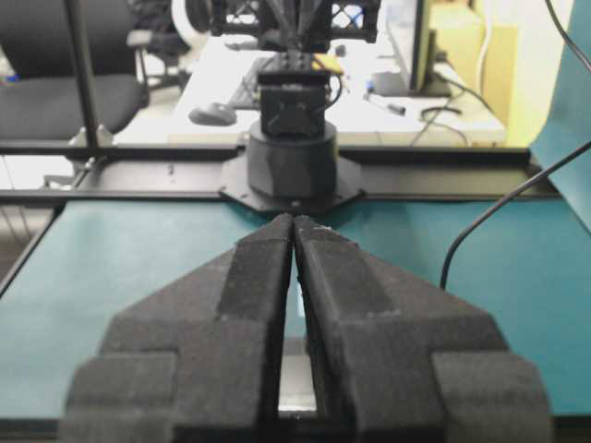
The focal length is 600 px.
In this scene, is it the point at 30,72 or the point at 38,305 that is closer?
the point at 38,305

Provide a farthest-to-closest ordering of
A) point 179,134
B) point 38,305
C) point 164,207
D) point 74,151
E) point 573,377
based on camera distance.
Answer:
point 179,134
point 74,151
point 164,207
point 38,305
point 573,377

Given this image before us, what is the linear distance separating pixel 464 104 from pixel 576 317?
30.25 inches

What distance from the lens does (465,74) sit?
1.897m

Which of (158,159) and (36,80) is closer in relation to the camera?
(158,159)

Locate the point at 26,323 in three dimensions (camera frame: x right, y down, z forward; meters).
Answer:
(-0.246, 0.087, 0.553)

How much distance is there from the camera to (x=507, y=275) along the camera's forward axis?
65.0cm

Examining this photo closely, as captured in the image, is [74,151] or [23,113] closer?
[74,151]

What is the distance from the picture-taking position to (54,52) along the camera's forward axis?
2.048 meters

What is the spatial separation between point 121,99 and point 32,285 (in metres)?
1.416

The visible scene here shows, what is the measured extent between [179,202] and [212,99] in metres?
0.531

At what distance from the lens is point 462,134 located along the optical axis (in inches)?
43.60

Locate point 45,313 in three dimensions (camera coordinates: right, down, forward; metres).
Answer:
(-0.233, 0.079, 0.567)

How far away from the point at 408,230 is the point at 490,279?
0.113 meters

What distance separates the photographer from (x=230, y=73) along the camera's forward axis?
4.641 ft

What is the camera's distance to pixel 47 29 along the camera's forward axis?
79.05 inches

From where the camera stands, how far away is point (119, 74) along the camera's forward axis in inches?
83.88

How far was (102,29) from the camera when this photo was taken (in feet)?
6.585

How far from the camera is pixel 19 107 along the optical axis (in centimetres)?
188.5

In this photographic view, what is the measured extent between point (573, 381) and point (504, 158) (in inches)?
17.60

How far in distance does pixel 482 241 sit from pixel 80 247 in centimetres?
46.4

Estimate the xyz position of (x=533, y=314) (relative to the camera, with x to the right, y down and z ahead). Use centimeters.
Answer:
(23.7, 8.4, 59.1)

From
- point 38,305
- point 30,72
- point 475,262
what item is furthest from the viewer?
point 30,72
